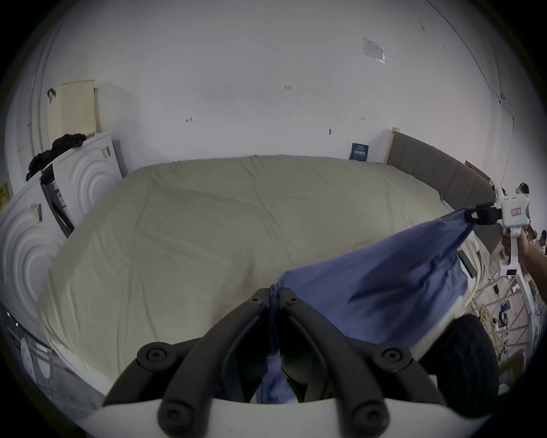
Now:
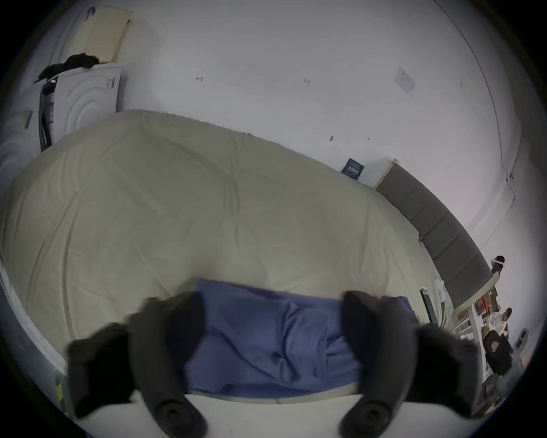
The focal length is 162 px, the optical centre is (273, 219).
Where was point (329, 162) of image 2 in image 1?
[336, 154]
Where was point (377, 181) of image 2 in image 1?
[385, 155]
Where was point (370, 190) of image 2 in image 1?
[381, 166]
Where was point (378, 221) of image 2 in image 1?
[399, 197]
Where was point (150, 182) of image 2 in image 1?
[198, 236]
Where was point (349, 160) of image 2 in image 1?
[353, 144]
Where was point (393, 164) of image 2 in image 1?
[394, 133]
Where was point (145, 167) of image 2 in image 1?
[185, 223]
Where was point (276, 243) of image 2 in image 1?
[323, 252]
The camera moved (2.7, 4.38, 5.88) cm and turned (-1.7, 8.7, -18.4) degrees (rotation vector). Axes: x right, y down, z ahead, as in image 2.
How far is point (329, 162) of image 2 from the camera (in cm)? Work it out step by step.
Match in image 1: (336, 154)
Lens distortion: too large to triangulate
Estimated depth ~ 115.1 cm
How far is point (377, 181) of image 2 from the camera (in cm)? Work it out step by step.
Match in image 1: (385, 155)
Lens distortion: too large to triangulate
Estimated depth ~ 121.9 cm
